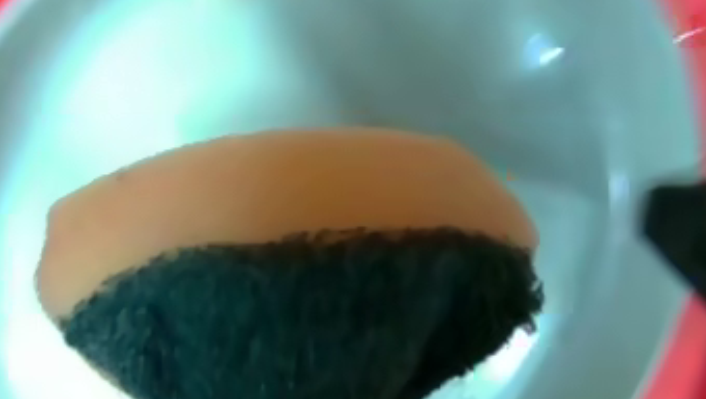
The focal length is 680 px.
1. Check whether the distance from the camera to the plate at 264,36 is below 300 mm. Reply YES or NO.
YES.
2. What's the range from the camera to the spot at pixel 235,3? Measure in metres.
About 0.133 m.
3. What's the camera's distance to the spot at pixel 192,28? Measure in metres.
About 0.132 m.
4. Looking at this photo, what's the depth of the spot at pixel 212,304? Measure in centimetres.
About 6.7 cm.
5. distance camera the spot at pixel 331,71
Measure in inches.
About 5.7 in.
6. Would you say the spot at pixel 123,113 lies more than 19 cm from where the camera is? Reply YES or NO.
NO.
